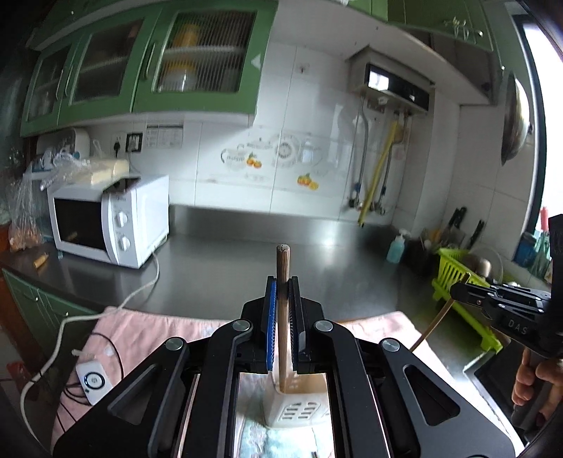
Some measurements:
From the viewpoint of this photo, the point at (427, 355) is 381 mm away.
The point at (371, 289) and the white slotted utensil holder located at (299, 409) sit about 569 mm from each other.
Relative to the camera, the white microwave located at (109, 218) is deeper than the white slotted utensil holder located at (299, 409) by 270 mm.
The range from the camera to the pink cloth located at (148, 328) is 361 mm.
